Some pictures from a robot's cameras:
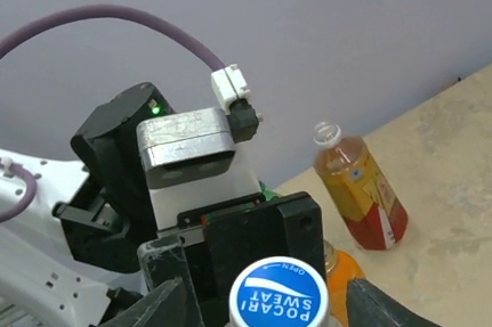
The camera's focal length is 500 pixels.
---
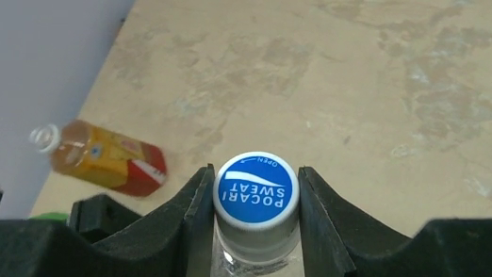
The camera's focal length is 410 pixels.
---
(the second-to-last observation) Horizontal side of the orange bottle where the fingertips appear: left
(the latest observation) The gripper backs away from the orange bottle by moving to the right.
